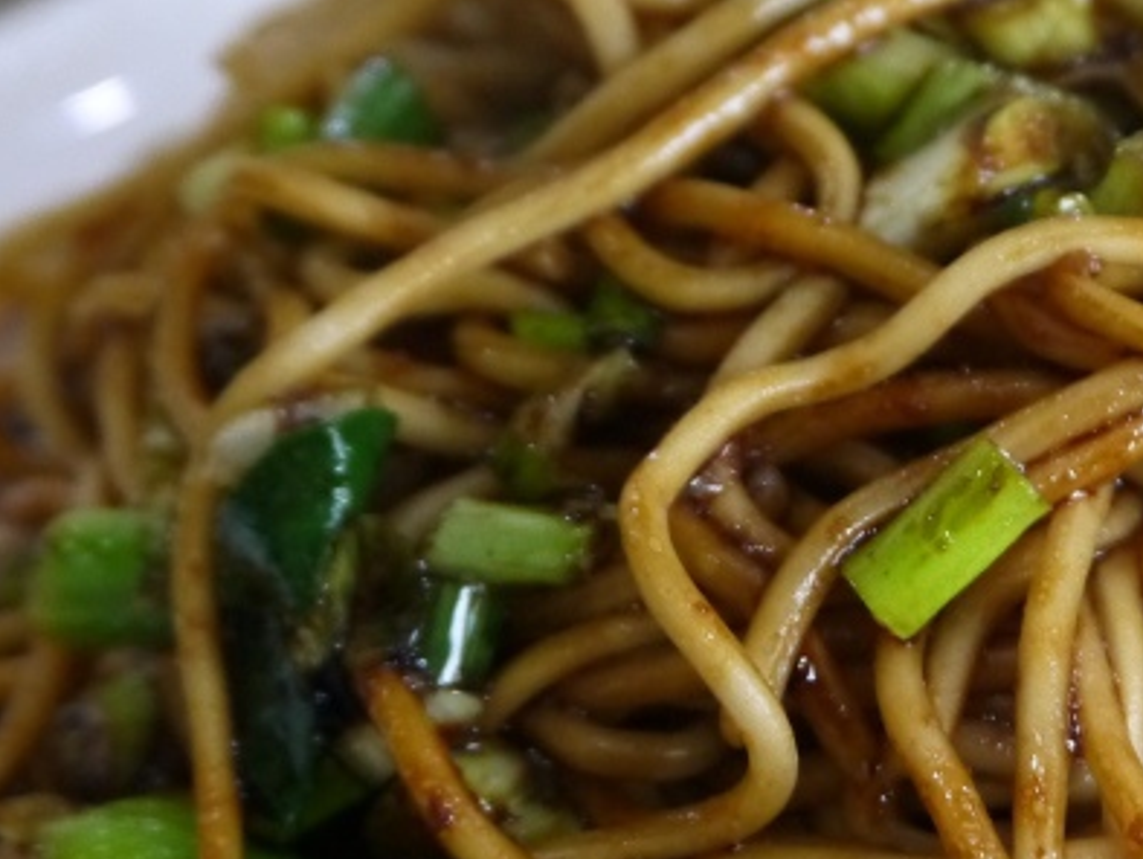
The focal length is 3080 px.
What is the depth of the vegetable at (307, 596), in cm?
28.5
